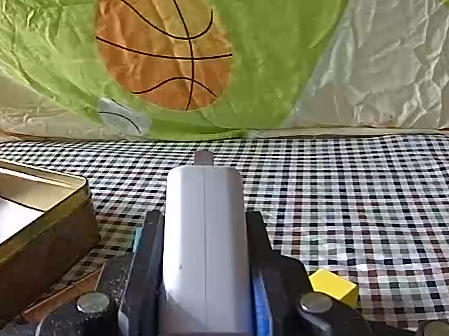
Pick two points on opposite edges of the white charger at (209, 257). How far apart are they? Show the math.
Real size ≈ 2.0 cm
Edge pixels: (163, 256), (248, 258)
Size in the image = sqrt((248 - 163)^2 + (258 - 256)^2) = 85 px
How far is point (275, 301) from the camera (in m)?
0.077
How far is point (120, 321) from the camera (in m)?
0.073
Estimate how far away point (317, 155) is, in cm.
44.3
